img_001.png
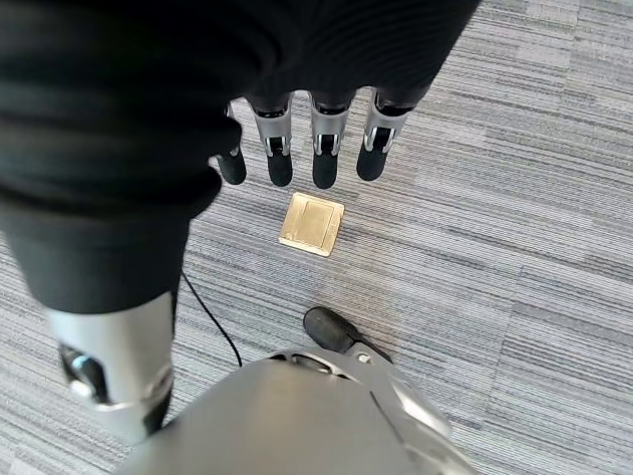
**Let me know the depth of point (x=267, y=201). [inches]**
23.5

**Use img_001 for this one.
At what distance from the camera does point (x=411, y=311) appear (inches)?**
21.9

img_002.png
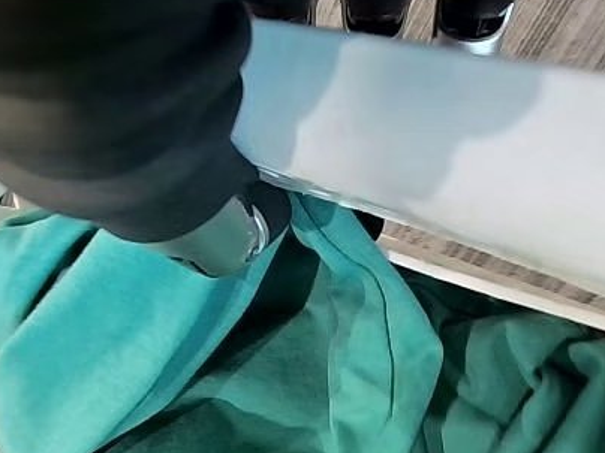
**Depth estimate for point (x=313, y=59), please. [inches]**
3.2

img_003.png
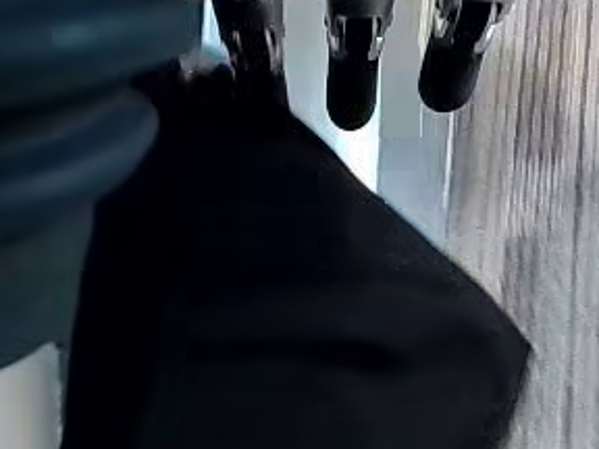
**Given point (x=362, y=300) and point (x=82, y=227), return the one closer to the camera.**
point (x=82, y=227)

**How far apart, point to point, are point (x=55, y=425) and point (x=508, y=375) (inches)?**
4.8

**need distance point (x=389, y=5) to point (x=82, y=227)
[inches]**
4.1

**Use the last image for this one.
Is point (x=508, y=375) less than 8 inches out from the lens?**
Yes.

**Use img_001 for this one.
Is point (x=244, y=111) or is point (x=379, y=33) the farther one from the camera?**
point (x=244, y=111)

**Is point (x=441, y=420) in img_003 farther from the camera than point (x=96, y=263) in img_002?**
Yes.

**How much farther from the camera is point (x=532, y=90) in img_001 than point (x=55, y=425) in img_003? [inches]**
20.4

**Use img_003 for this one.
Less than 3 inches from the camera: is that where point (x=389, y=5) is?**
No.

